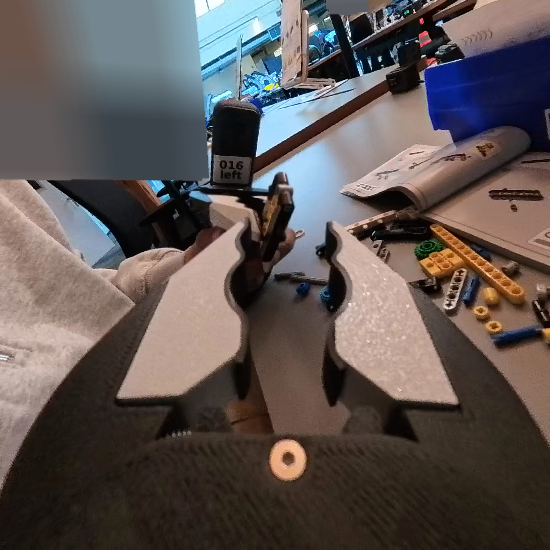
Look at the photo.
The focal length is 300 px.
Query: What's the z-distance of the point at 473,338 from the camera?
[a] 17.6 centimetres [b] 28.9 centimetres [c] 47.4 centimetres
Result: a
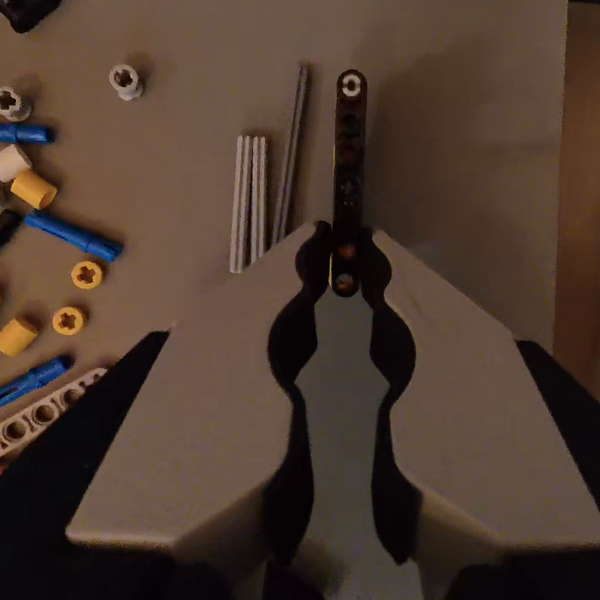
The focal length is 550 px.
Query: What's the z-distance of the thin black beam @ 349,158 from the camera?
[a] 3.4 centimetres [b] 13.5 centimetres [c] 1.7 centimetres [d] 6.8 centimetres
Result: b
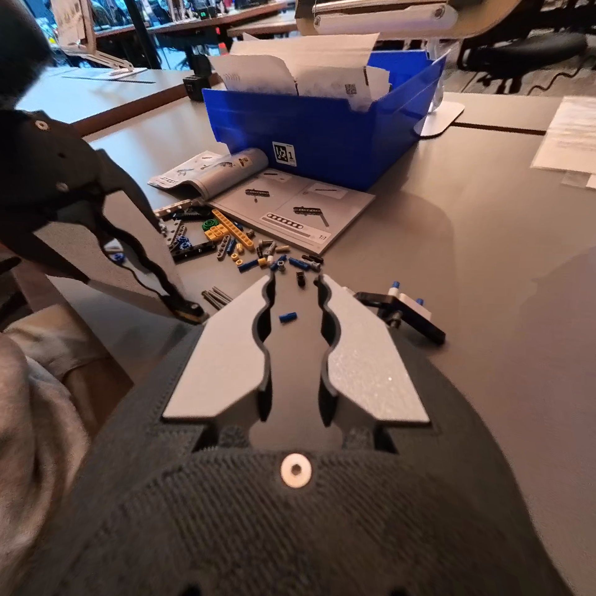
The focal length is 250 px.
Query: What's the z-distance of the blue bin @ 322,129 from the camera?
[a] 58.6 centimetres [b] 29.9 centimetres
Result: b
